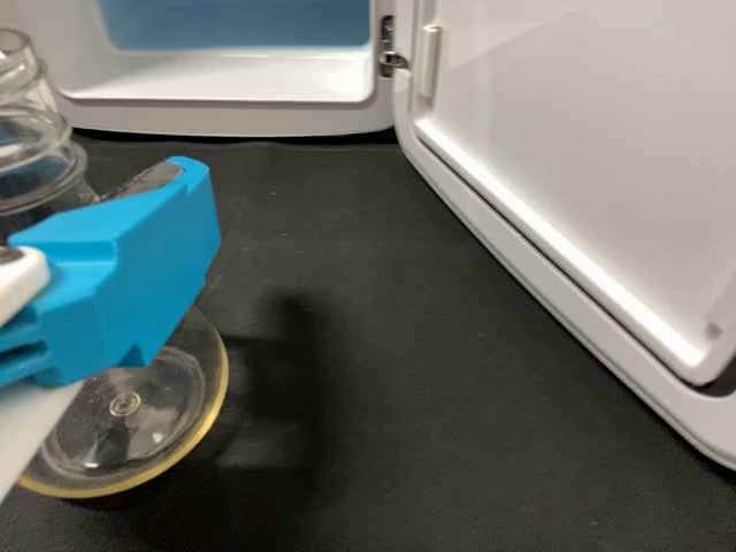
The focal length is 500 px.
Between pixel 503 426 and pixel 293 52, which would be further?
pixel 293 52

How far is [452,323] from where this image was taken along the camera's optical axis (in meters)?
0.233

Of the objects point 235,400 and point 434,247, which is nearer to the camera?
point 235,400

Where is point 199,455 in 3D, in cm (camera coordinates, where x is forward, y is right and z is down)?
(19.0, -6.2, 6.7)

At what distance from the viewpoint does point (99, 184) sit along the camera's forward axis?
320mm

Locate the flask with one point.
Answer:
(115,419)

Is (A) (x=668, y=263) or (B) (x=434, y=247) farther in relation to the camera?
(B) (x=434, y=247)

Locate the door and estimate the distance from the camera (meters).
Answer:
[599, 173], 0.184 meters

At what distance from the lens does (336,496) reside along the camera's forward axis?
0.584 feet

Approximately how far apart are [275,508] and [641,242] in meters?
0.157

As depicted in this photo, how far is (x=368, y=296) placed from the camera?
0.247 m

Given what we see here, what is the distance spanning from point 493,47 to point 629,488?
18.3cm

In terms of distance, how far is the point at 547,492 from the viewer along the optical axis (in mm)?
177

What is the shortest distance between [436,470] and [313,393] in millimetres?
58

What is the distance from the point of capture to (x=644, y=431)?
7.59 inches

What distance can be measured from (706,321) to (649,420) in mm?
55

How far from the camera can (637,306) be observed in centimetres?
18.2

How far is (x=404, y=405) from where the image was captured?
0.203m

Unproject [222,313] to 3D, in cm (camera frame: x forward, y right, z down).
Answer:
(24.1, -6.8, 1.8)
